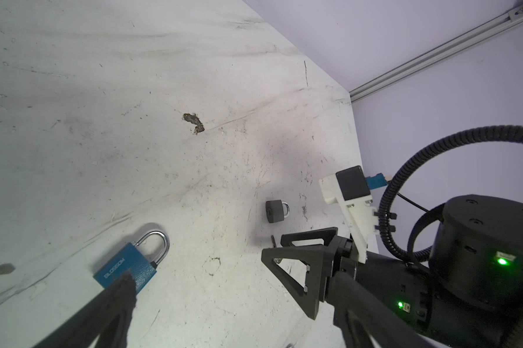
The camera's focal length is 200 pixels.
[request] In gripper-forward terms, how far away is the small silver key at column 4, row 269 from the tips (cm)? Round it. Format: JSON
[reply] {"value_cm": 4}
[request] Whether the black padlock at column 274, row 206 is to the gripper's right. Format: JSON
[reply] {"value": true}
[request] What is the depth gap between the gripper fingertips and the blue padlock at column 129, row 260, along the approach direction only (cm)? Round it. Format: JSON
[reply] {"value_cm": 6}
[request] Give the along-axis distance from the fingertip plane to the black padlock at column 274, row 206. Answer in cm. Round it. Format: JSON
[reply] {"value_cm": 19}
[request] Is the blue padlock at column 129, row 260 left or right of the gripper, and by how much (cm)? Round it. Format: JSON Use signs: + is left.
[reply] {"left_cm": 9}
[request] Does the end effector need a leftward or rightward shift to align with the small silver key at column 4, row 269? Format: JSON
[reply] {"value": "left"}
